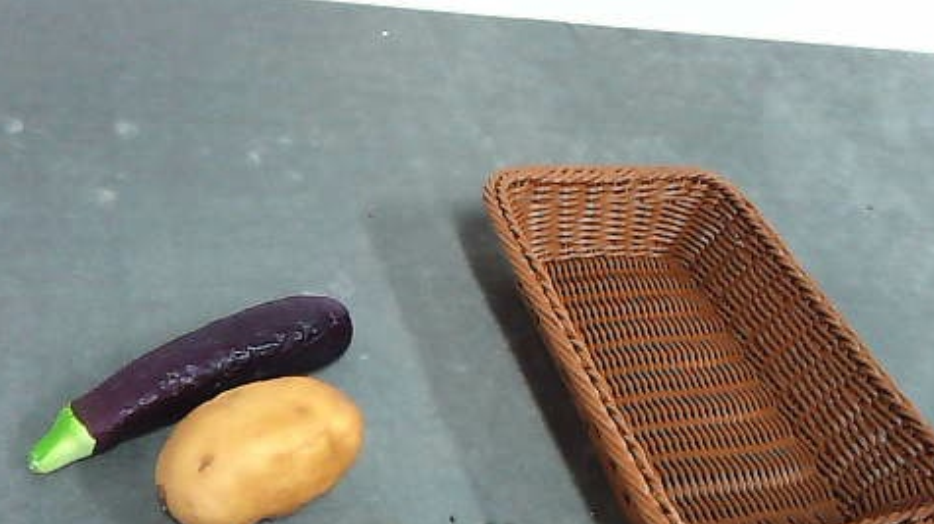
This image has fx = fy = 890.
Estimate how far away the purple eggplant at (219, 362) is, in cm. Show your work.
Actual span ≈ 15.4 cm
Edges: (54, 426), (349, 313)
Span in the image = sqrt((349 - 54)^2 + (426 - 313)^2) = 316 px
Distance = focal length * actual span / span in the image = 890 * 15.4 / 316 = 43.4 cm
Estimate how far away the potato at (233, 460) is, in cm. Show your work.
Actual span ≈ 9.1 cm
Edges: (160, 488), (359, 414)
Span in the image = sqrt((359 - 160)^2 + (488 - 414)^2) = 212 px
Distance = focal length * actual span / span in the image = 890 * 9.1 / 212 = 38.2 cm
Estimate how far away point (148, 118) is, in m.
0.600
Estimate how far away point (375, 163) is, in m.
0.636
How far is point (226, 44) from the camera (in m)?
0.684
